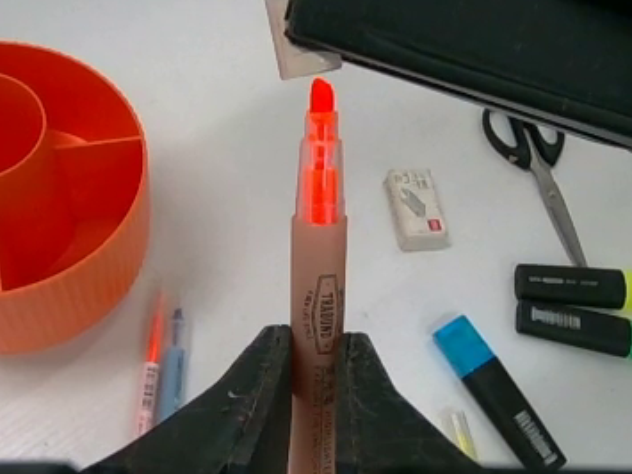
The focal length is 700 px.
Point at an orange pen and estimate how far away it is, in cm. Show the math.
Pixel: (319, 214)
Opposite edges: (290, 317), (342, 319)
Size in the image = √((342 - 290)² + (319 - 317)²) = 52 px
True size ≈ 1.0 cm
Distance = focal length × true size / size in the image = 700 × 1.0 / 52 = 13.5 cm
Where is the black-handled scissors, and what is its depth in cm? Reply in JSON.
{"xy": [536, 161], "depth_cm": 51.4}
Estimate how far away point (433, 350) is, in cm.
42.9
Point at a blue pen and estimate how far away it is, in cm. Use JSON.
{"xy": [173, 360], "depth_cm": 38.8}
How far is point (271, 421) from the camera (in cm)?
10.4
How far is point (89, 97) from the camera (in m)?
0.375
